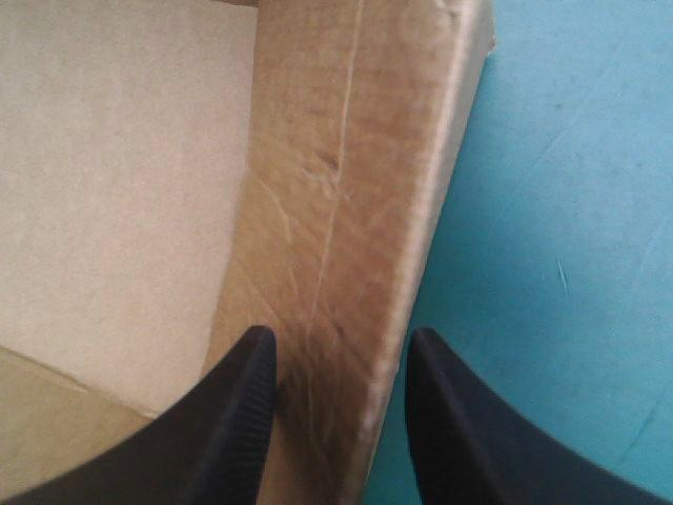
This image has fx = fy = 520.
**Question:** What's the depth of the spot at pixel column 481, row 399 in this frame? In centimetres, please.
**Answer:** Roughly 9 cm from the viewpoint.

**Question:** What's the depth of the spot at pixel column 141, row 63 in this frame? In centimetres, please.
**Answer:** Roughly 21 cm from the viewpoint.

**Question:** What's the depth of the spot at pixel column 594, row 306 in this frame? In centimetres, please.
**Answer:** Roughly 17 cm from the viewpoint.

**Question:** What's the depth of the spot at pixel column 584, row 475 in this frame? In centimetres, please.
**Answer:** Roughly 7 cm from the viewpoint.

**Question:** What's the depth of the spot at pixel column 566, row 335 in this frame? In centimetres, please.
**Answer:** Roughly 18 cm from the viewpoint.

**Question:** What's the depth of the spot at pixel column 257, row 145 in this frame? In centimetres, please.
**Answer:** Roughly 18 cm from the viewpoint.

